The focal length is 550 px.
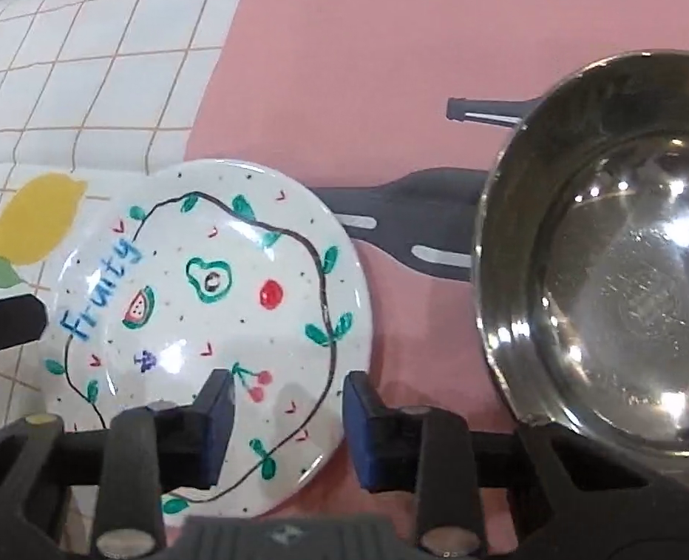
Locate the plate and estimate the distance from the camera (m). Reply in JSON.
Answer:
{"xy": [209, 329], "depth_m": 0.208}

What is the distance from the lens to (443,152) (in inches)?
8.12

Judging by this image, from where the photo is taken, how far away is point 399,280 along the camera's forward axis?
0.198m

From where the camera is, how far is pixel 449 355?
0.616ft

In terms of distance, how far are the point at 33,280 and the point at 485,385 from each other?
0.209 metres

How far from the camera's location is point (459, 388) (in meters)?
0.184

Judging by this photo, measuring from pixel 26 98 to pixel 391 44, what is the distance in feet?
0.704

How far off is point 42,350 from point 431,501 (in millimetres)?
218

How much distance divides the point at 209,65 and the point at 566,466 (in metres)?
0.233

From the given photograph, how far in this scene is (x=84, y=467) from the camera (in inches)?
3.13

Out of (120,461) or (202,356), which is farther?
(202,356)

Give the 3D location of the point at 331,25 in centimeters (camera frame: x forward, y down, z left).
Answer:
(23.4, -11.5, 0.4)

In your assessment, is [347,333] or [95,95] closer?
[347,333]

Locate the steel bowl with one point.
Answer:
(683, 271)

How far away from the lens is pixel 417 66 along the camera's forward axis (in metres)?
0.218

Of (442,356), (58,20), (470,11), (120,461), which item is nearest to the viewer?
(120,461)

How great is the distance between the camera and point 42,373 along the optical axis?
0.737ft

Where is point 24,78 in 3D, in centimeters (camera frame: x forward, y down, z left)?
(28.1, -12.2, 19.3)

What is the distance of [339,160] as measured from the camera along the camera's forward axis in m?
0.216
